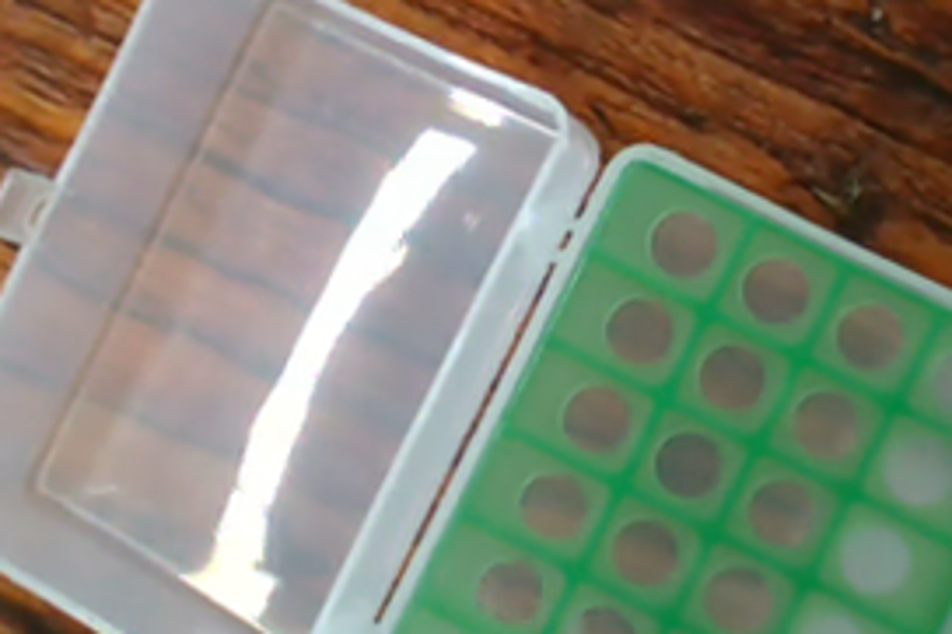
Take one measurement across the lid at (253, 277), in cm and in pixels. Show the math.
True size ≈ 16.2 cm
Endpoints: (83, 619), (380, 24)
Apparent size = √((380 - 83)² + (619 - 24)²) = 665 px
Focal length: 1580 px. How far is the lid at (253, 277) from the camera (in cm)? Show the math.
Distance = focal length · true size / apparent size = 1580 · 16.2 / 665 = 38.5 cm
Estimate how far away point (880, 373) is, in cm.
27.3
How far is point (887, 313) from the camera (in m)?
0.272
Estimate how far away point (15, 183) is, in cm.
40.1
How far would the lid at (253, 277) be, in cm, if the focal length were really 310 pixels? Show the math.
Distance = focal length · true size / apparent size = 310 · 16.2 / 665 = 7.6 cm
